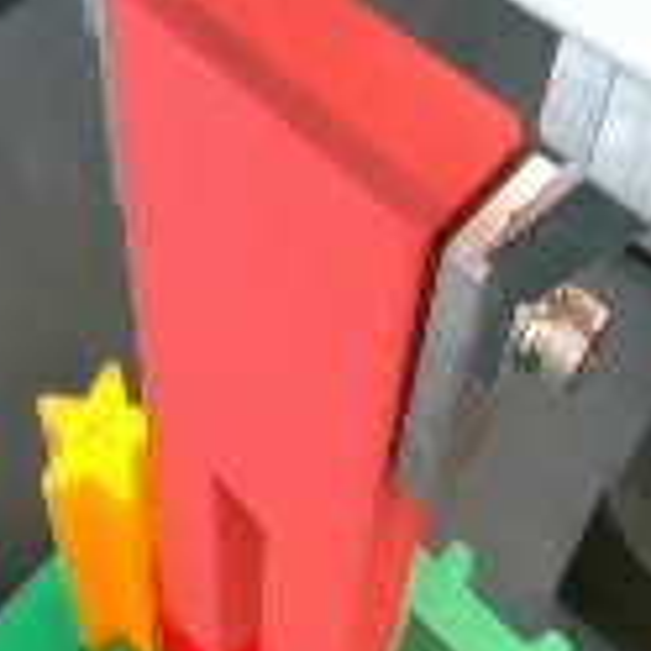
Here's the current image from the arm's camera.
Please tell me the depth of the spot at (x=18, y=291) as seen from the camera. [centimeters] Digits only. 43.5
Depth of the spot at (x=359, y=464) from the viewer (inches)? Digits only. 5.7
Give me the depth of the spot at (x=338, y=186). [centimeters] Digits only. 12.1
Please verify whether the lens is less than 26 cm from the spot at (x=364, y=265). Yes
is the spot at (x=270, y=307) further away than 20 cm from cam No
